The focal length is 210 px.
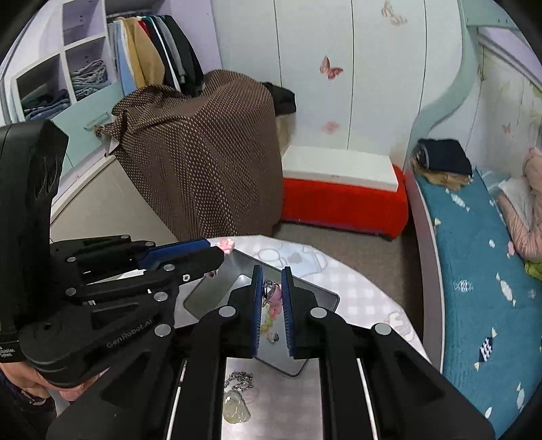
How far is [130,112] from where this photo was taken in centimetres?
60.3

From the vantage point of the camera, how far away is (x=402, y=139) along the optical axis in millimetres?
975

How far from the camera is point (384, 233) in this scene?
1076 mm

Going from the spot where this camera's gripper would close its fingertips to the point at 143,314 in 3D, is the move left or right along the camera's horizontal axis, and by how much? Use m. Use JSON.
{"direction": "left", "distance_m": 0.053}

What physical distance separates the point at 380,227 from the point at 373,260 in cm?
18.8

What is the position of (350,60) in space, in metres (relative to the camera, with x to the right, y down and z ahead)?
(0.405, -0.819, 0.777)

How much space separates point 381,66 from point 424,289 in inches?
41.66

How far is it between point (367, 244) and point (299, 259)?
3.179ft

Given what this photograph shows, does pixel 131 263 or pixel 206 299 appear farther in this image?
pixel 206 299

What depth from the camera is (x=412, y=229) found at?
1.127 metres

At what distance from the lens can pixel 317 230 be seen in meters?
1.236

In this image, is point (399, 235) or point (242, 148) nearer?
point (242, 148)

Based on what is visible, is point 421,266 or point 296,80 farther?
point 296,80

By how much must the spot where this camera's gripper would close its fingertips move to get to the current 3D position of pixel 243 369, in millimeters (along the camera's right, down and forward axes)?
(-34, 140, 72)

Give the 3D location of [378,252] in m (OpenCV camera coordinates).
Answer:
(0.614, 0.184, 1.072)

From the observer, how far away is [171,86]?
31.79 inches

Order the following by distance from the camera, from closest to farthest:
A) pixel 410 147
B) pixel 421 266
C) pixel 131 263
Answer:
pixel 131 263
pixel 421 266
pixel 410 147

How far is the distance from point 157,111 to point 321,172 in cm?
79.8

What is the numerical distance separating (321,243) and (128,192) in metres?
1.033

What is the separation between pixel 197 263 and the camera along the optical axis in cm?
12.7

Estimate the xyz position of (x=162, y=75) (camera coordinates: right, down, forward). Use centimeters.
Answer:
(-52.0, -69.6, 72.4)

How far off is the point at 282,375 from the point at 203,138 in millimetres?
569

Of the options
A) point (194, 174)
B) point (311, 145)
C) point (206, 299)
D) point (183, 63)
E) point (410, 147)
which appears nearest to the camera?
point (206, 299)

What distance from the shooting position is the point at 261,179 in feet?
2.815

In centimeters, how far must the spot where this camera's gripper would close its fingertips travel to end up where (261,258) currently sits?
18.8

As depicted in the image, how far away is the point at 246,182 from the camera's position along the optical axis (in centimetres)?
76.4

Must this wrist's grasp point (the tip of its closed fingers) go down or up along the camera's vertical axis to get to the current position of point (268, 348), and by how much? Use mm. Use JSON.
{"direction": "down", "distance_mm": 116}
